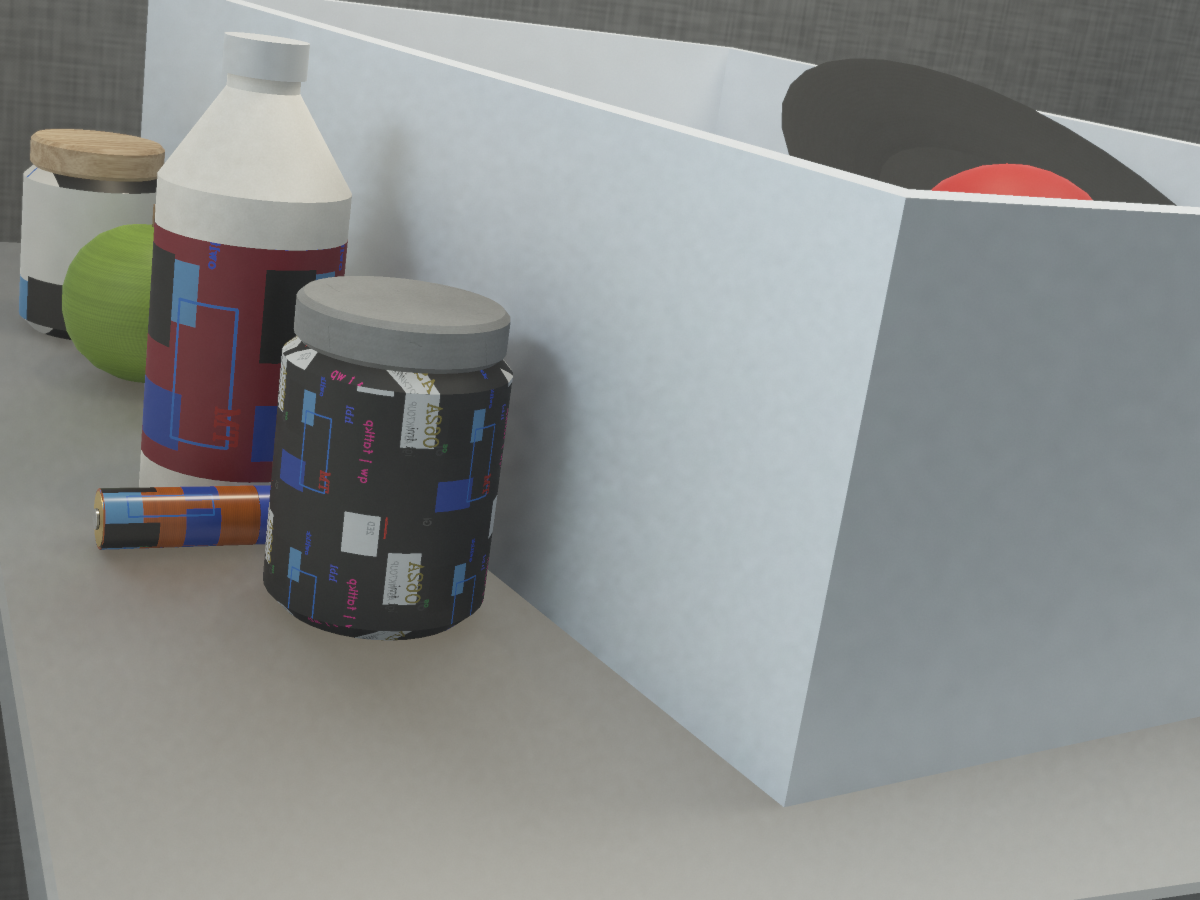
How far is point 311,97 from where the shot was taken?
2.250 feet

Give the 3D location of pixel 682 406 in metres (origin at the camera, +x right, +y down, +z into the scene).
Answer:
(0.024, -0.013, 0.470)

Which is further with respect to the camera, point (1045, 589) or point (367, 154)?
point (367, 154)

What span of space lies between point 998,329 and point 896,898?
5.92 inches

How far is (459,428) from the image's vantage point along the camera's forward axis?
1.590ft

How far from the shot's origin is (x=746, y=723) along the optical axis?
1.479 ft

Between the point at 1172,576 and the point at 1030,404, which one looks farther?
the point at 1172,576

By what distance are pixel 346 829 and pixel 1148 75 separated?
4.168ft

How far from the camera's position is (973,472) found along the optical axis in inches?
17.14

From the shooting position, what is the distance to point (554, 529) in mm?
533

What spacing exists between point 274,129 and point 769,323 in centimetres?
21.7

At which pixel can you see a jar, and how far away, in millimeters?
(387,456), 479 millimeters

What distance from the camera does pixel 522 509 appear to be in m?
0.551

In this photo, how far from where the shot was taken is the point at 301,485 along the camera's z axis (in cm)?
49.0

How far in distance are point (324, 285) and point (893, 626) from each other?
208mm

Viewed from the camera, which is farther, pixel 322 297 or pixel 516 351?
pixel 516 351

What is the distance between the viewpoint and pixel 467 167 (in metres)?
0.573

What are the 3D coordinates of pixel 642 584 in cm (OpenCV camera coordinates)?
(1.3, 4.2, 49.1)
